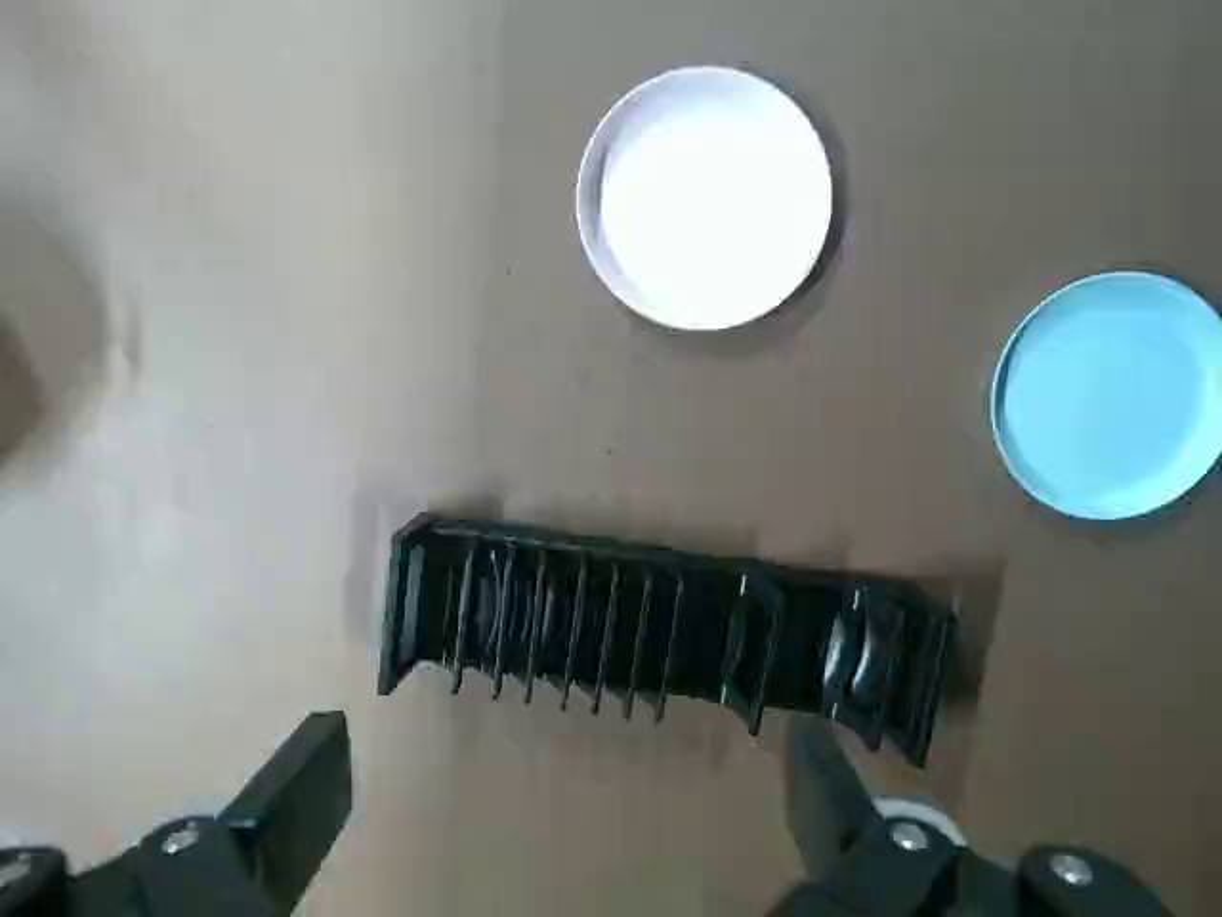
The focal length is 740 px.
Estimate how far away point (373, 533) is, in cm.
58.9
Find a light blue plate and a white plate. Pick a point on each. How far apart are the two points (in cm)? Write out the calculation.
Light blue plate: at (1104, 411), depth ≈ 56.5 cm
White plate: at (707, 172), depth ≈ 54.8 cm
Difference in the image plane ≈ 35.5 cm
Depth difference = 56.5 - 54.8 = 1.7 cm
Distance = √(difference in the image plane² + depth difference²) = √(35.5² + 1.7²) = 35.5 cm
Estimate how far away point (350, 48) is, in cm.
54.0
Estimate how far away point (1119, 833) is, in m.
0.612
